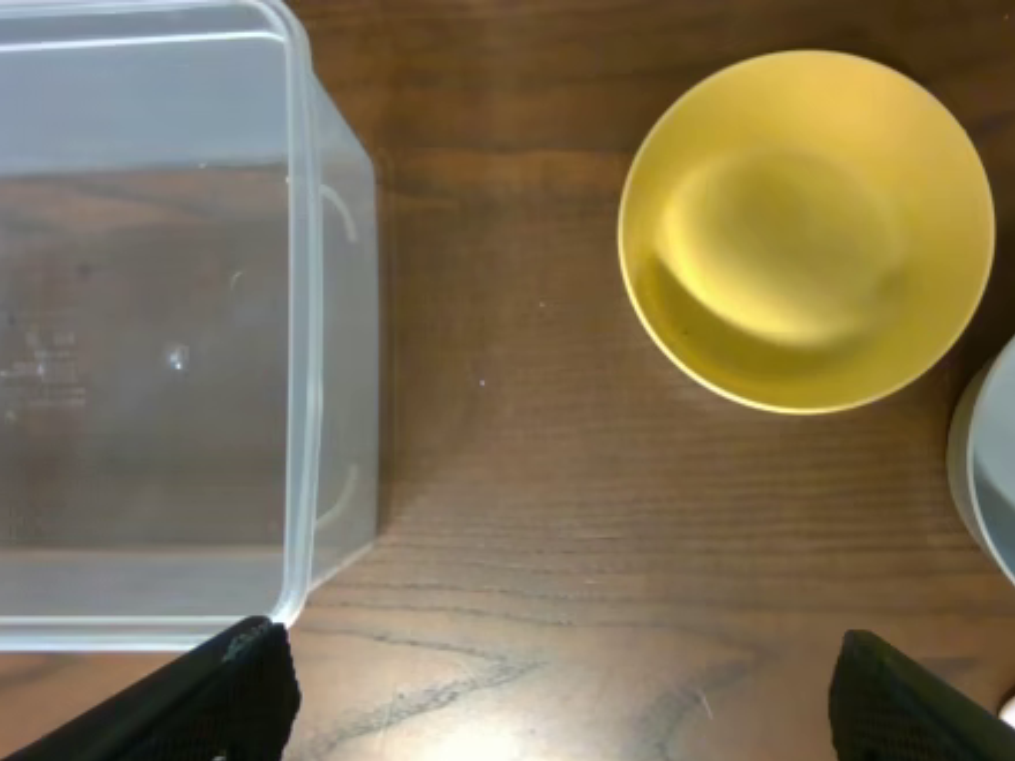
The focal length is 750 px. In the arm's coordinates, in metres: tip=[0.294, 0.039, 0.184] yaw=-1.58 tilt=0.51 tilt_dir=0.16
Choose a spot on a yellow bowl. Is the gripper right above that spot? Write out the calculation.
Yellow bowl: at (806, 206)
Spot straight below the gripper: (600, 538)
Error right in the image ~ 0.079 m
Error up in the image ~ 0.127 m
Image right, in the arm's axes = (cos(yaw), sin(yaw)) = (cos(-1.58), sin(-1.58)) = (-0.009, -1.000)
Image up, in the arm's axes = (-sin(yaw), cos(yaw)) = (1.000, -0.009)
Move = error right * image right + error up * image up = 0.079 * (-0.009, -1.000) + 0.127 * (1.000, -0.009) = (0.126, -0.080) m
Goal = tip + move = (0.294, 0.039) + (0.126, -0.080) = (0.420, -0.041) m
Distance to move = sqrt(0.126**2 + (-0.080)**2) = 0.149 m
Lined up (within 0.02 m)? 0.149 >= 0.02, so no
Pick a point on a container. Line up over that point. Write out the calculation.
Container: at (100, 261)
Spot straight below the gripper: (600, 538)
Error right in the image ~ -0.208 m
Error up in the image ~ 0.112 m
Image right, in the arm's axes = (cos(yaw), sin(yaw)) = (cos(-1.58), sin(-1.58)) = (-0.009, -1.000)
Image up, in the arm's axes = (-sin(yaw), cos(yaw)) = (1.000, -0.009)
Move = error right * image right + error up * image up = -0.208 * (-0.009, -1.000) + 0.112 * (1.000, -0.009) = (0.114, 0.207) m
Goal = tip + move = (0.294, 0.039) + (0.114, 0.207) = (0.408, 0.246) m
Distance to move = sqrt(0.114**2 + 0.207**2) = 0.236 m
Lined up before the move (within 0.02 m)? 0.236 >= 0.02, so no
